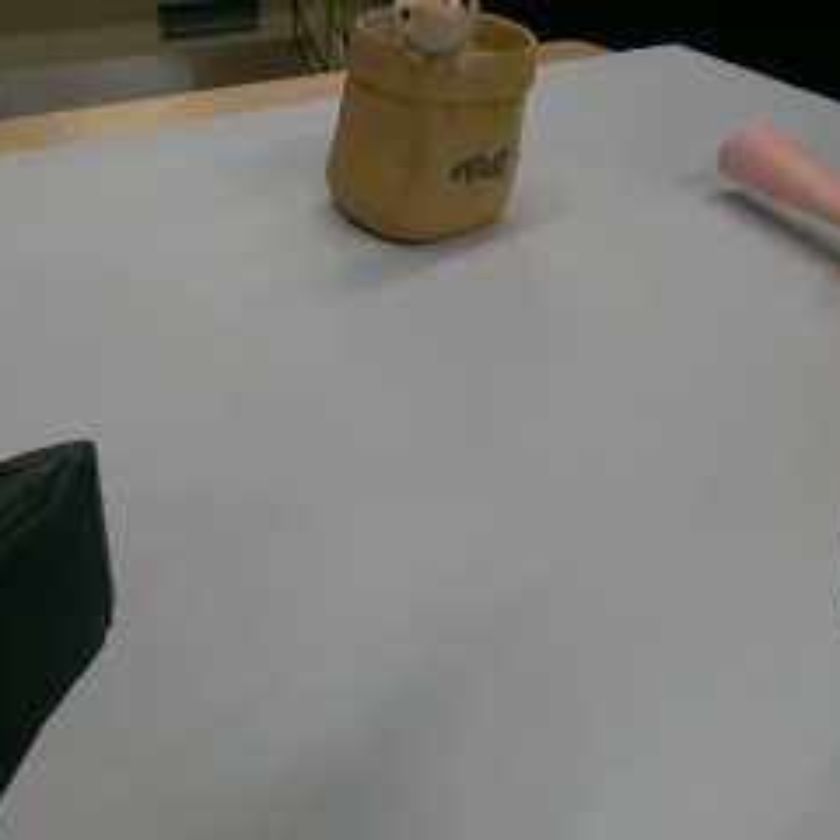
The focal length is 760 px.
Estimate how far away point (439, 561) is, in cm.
19.8
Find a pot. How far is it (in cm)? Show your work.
Pixel: (428, 124)
Edges: (341, 104), (520, 137)
Apparent size = sqrt((520 - 341)**2 + (137 - 104)**2) = 182 px
Real size ~ 7.6 cm
Distance = focal length * real size / apparent size = 760 * 7.6 / 182 = 31.7 cm
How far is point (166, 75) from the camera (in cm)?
202.6
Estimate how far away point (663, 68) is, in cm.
59.5
